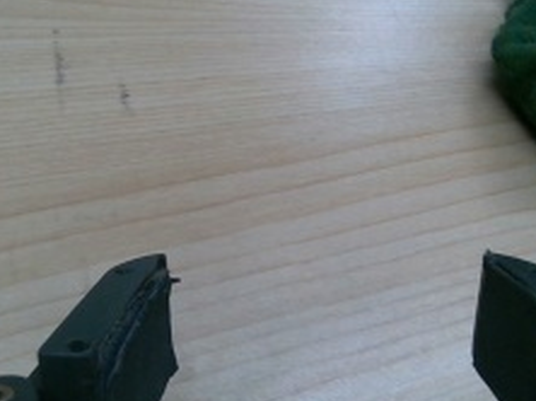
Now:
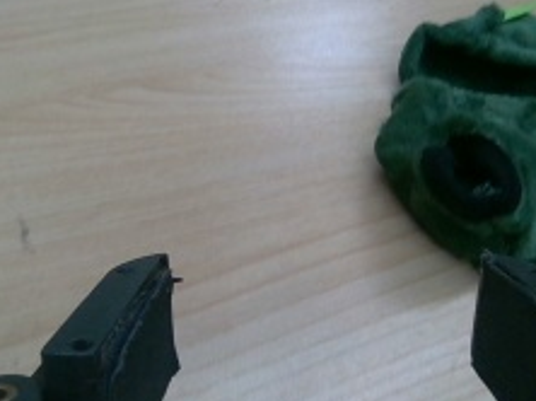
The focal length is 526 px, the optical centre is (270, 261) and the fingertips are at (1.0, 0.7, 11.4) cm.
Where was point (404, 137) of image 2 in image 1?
[526, 36]
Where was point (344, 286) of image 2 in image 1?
[453, 180]
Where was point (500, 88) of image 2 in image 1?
out of view
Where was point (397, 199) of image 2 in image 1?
[508, 106]
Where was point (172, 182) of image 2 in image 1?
[275, 65]
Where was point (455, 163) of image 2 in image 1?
out of view
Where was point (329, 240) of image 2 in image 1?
[436, 137]
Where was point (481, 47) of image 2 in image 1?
out of view
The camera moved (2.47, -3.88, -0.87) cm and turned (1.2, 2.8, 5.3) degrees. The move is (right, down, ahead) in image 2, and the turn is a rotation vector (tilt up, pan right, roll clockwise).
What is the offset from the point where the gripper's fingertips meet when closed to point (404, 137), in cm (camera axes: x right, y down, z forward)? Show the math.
In image 1: (526, 36)
Lens distortion: small
Without the rotation = (526, 36) rotated by (-1.2, -2.8, -5.3) degrees = (472, 33)
Disparity in y = 33 − 137 = -104 px
Pixels from centre = 33 − 261 = -228 px
Depth = (focal length × move down − pixels from centre × move ahead) ÷ disparity = (526 × (-3.88) − (-228) × (-0.87)) ÷ (-104) = (-2040.88 − 198.36) ÷ (-104) = -2239.24 ÷ (-104) = 21.5 cm
Right of the camera = (x − centre x) × depth ÷ focal length = (404 − 270) × 21.5 ÷ 526 = 5.5 cm
Down from the camera = (y − centre y) × depth ÷ focal length = (137 − 261) × 21.5 ÷ 526 = -5.1 cm
Offset = (right, down, depth) − fingertips = (5.5, -5.1, 21.5) − (1.0, 0.7, 11.4) = (4.5, -5.8, 10.1) cm
Between the fingers? no
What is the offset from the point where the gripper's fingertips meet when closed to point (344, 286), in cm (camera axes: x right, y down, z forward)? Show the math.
In image 1: (453, 180)
Lens distortion: small
Without the rotation = (453, 180) rotated by (-1.2, -2.8, -5.3) degrees = (417, 177)
Disparity in y = 177 − 286 = -109 px
Pixels from centre = 177 − 261 = -84 px
Depth = (focal length × move down − pixels from centre × move ahead) ÷ disparity = (526 × (-3.88) − (-84) × (-0.87)) ÷ (-109) = (-2040.88 − 73.08) ÷ (-109) = -2113.96 ÷ (-109) = 19.4 cm
Right of the camera = (x − centre x) × depth ÷ focal length = (344 − 270) × 19.4 ÷ 526 = 2.7 cm
Down from the camera = (y − centre y) × depth ÷ focal length = (286 − 261) × 19.4 ÷ 526 = 0.9 cm
Offset = (right, down, depth) − fingertips = (2.7, 0.9, 19.4) − (1.0, 0.7, 11.4) = (1.7, 0.2, 8.0) cm
Between the fingers? no
